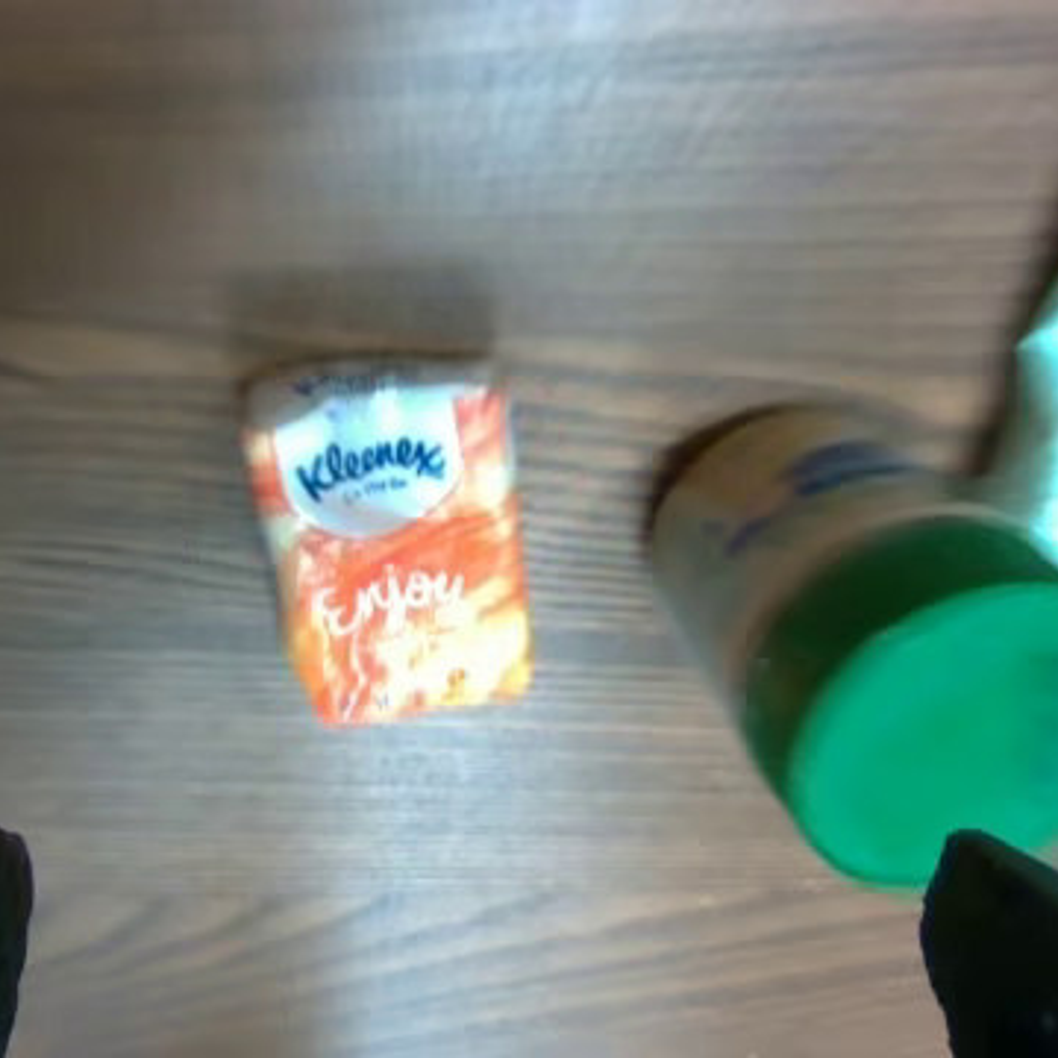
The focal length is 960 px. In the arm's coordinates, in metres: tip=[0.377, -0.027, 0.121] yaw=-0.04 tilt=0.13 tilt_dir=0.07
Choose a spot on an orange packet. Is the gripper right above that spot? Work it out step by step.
Orange packet: pixel (377, 436)
Going straight down, the gripper lands at: (396, 484)
Offset right in the picture: about -0.003 m
Offset up in the picture: about 0.011 m
Picture right, in the arm's axes = (cos(yaw), sin(yaw)) = (cos(-0.04), sin(-0.04)) = (0.999, -0.040)
Picture up, in the arm's axes = (-sin(yaw), cos(yaw)) = (0.040, 0.999)
Move = offset right * picture right + offset up * picture up = -0.003 * (0.999, -0.040) + 0.011 * (0.040, 0.999) = (-0.003, 0.011) m
New position = tip + move = (0.377, -0.027) + (-0.003, 0.011) = (0.374, -0.016) m
Length of the move = sqrt((-0.003)^2 + 0.011^2) = 0.011 m
Lined up (within 0.02 m)? 0.011 < 0.02, so yes
